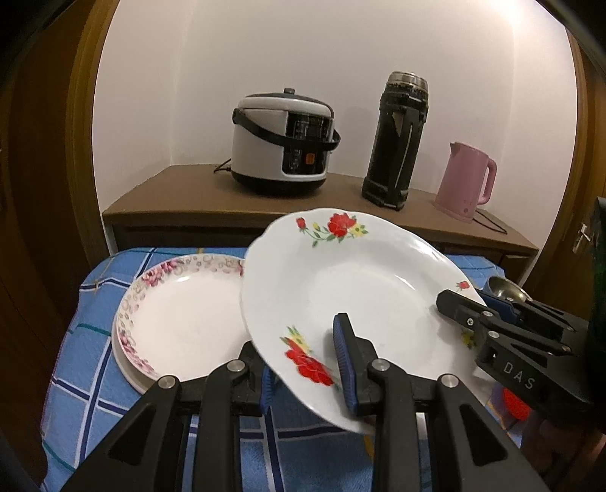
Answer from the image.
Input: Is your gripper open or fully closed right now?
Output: It is open, with its fingers apart.
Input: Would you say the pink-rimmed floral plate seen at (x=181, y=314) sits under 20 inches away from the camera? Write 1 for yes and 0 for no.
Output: 1
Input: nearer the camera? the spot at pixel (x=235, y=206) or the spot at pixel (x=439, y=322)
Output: Should be the spot at pixel (x=439, y=322).
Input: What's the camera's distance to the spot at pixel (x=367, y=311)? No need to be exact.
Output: Close to 6 inches.
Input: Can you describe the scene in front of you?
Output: Plates with floral decorations are in front of me, over a blue patterned cloth, and one of them is right by my gripper. Behind them, a brown wooden surface against a white wall holds a white and black electric cooker or water boiler, a tall dark flask and a pink kettle. Brown wood frames the view on both sides.
